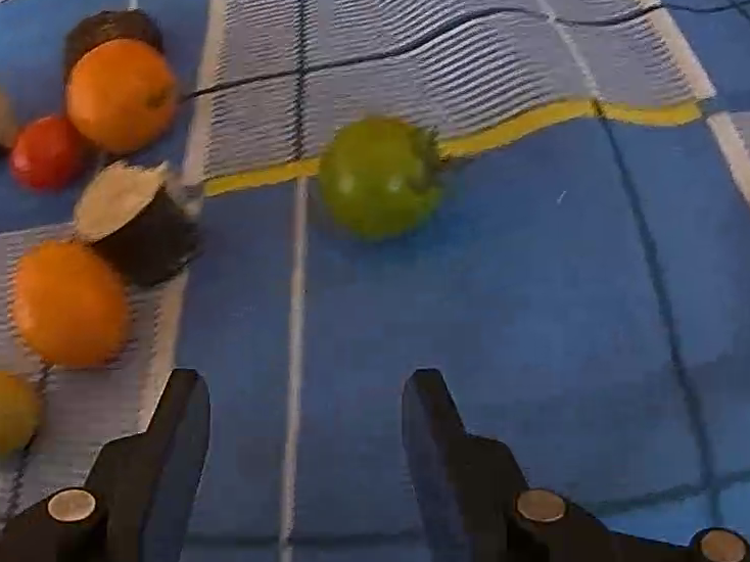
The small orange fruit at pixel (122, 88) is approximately four centimetres in width.
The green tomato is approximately three centimetres in width.
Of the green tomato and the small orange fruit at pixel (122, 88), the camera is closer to the green tomato.
